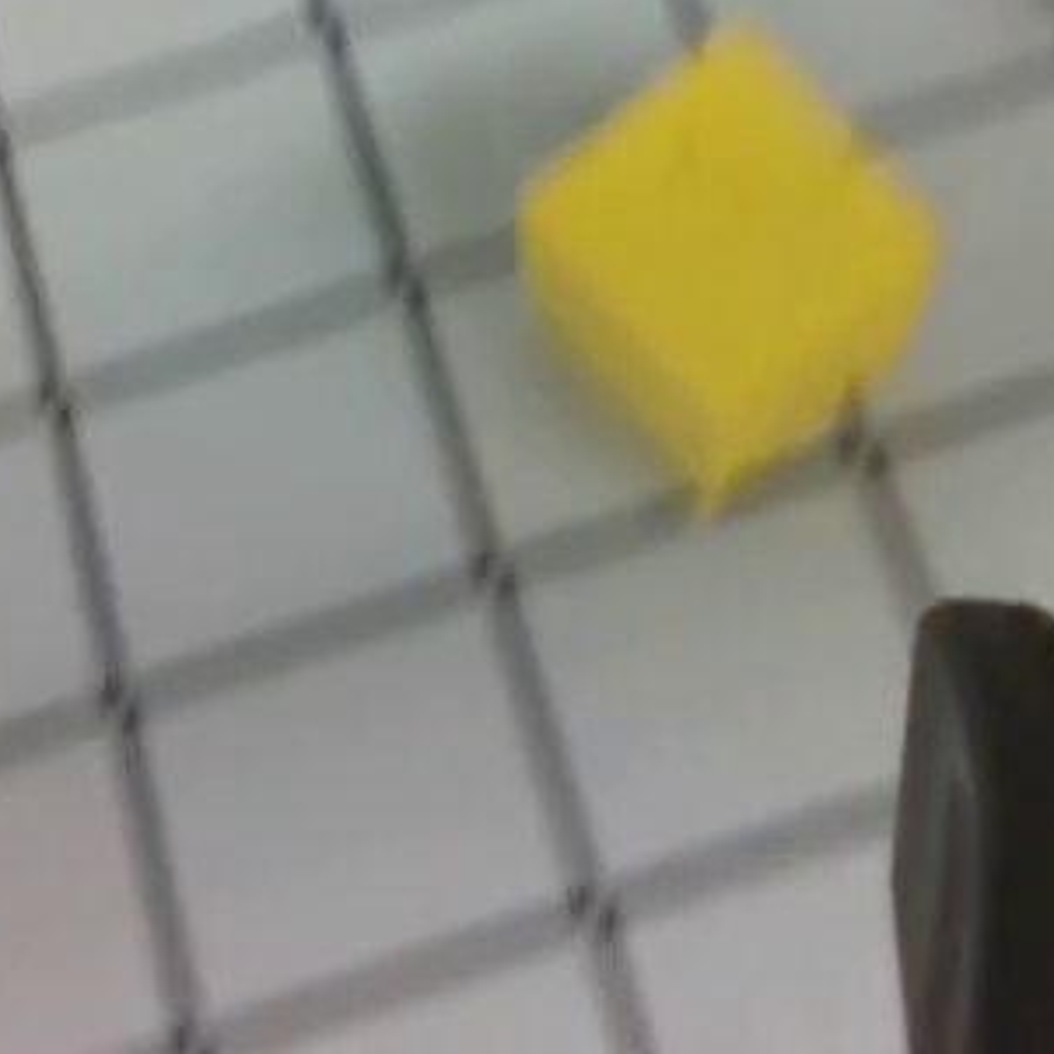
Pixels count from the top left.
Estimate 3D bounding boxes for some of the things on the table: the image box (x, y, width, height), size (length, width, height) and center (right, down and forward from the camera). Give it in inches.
1. yellow cube: [518, 28, 417, 483]; [1.5, 1.5, 1.3]; [0.9, -1.1, 10.0] in

